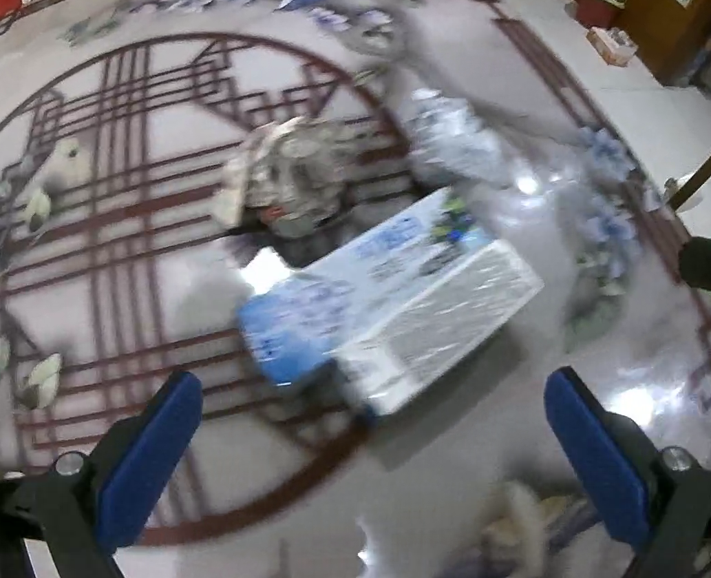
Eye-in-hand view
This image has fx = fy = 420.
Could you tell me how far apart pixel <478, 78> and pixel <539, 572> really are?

40.2 centimetres

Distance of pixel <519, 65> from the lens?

36.8 centimetres

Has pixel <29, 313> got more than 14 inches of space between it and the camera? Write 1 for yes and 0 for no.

0

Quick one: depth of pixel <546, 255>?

28.1 centimetres

